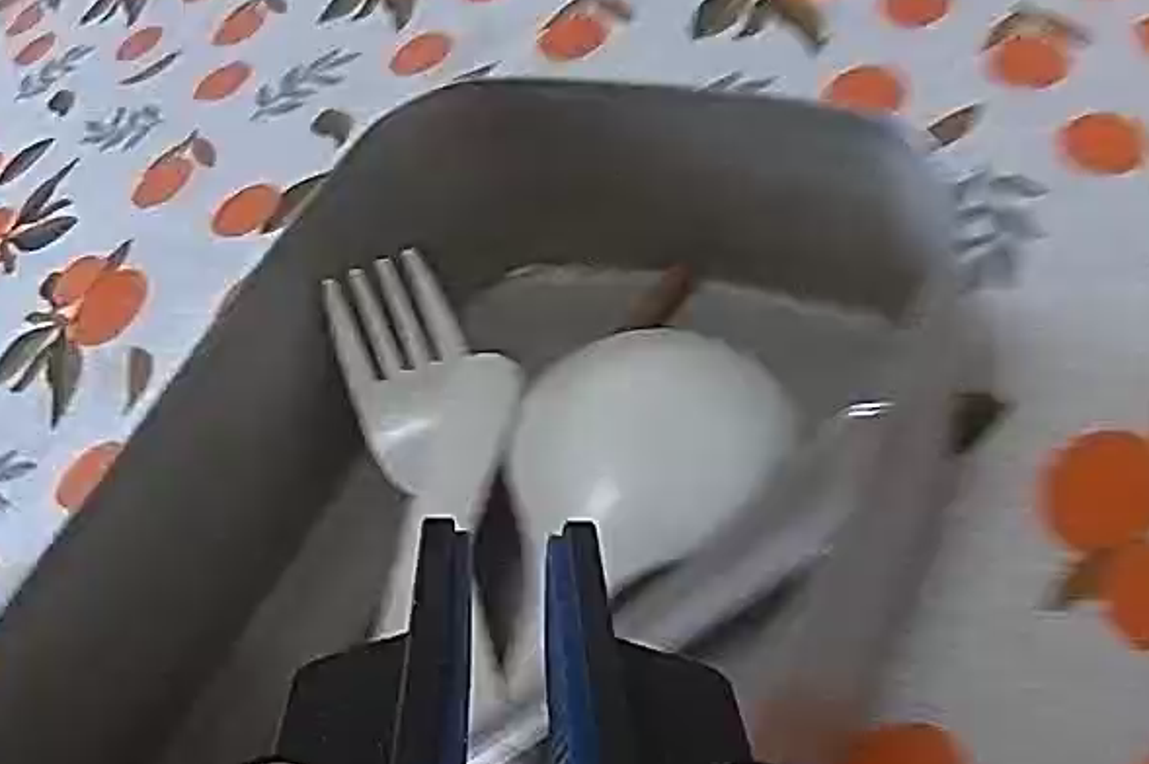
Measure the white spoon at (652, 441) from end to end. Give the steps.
Actual span ~ 5.2 cm
Endpoints: (517, 512), (773, 380)
Span in the image = sqrt((773 - 517)**2 + (512 - 380)**2) = 288 px
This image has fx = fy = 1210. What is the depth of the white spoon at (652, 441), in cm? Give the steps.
Distance from the camera = focal length * actual span / span in the image = 1210 * 5.2 / 288 = 21.8 cm
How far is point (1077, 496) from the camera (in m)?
0.19
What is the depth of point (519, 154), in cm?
25.2
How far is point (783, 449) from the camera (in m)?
0.20
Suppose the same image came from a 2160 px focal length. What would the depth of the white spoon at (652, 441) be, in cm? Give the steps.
Distance from the camera = focal length * actual span / span in the image = 2160 * 5.2 / 288 = 39.0 cm
